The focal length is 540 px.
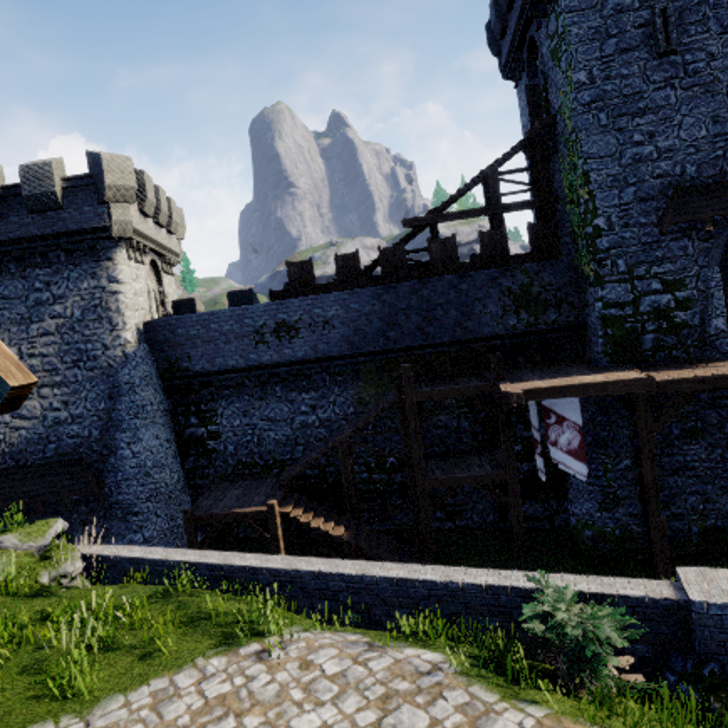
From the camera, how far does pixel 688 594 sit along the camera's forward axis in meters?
8.46

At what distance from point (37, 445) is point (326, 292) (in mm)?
13520

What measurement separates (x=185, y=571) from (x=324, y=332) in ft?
40.8

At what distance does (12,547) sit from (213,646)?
6210mm

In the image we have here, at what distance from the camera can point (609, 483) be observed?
18907 millimetres

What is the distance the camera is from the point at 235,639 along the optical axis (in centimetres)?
820

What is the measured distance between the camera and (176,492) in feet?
70.7

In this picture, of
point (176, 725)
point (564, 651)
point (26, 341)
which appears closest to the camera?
point (176, 725)

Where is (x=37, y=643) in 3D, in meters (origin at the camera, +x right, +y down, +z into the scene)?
(-5.36, 4.56, 8.45)

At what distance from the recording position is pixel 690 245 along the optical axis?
19.0 meters

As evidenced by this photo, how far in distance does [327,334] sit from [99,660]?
15.5m

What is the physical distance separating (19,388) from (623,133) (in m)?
20.9

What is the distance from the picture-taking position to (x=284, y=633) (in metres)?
8.35

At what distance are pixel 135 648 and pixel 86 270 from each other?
16602 millimetres

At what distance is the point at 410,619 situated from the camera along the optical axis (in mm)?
9159

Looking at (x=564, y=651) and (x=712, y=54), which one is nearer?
(x=564, y=651)

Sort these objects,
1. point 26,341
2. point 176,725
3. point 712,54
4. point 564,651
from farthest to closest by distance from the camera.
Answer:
point 26,341 → point 712,54 → point 564,651 → point 176,725

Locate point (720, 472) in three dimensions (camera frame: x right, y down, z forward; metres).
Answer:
(11.12, 3.34, 18.94)

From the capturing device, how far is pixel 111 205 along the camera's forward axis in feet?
64.6

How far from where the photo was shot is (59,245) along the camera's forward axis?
65.9 ft

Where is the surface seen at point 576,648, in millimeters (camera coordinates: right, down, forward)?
(2657, 3630, 7578)

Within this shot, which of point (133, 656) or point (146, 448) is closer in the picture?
point (133, 656)

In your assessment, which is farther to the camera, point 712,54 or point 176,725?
point 712,54
